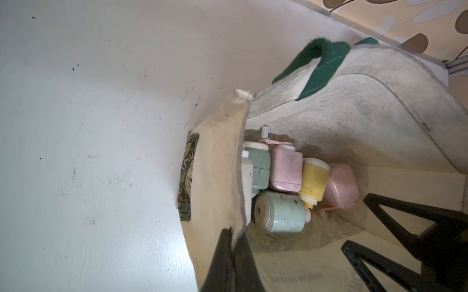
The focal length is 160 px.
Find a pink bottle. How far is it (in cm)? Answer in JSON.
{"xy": [286, 159], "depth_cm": 27.1}
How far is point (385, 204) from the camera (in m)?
0.206
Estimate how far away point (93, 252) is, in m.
0.250
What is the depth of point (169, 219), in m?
0.281
